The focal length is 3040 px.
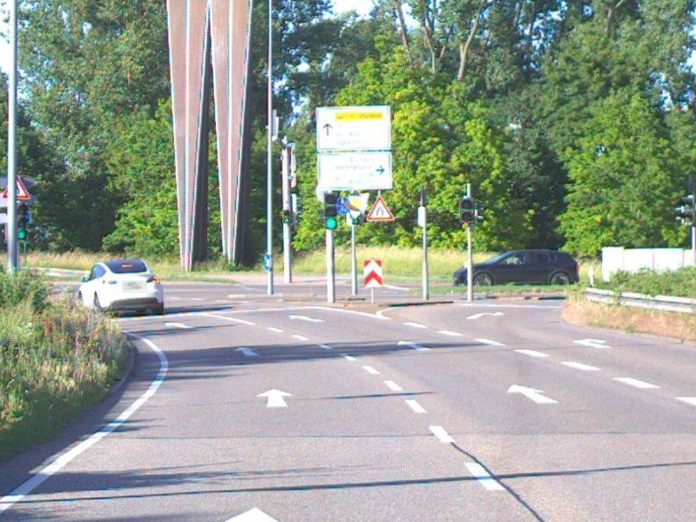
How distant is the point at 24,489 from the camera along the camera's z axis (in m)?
21.8

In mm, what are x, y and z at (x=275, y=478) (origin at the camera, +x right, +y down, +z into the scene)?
(-554, 1653, 23312)

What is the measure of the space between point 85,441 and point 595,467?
236 inches

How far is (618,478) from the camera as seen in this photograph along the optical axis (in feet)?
77.0

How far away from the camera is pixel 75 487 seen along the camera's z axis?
22.0 metres

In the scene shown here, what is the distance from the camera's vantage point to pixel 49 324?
39937 mm

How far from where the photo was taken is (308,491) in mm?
21848

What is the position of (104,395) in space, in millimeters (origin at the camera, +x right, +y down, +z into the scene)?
(-2919, 1597, 36377)

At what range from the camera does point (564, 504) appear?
20.5 m

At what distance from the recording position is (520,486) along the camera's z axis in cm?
2233

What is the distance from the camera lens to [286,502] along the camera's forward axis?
2082 cm

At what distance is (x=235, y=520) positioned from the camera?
62.9ft

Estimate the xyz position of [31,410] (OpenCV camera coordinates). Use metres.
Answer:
(-2.95, 1.38, 28.34)
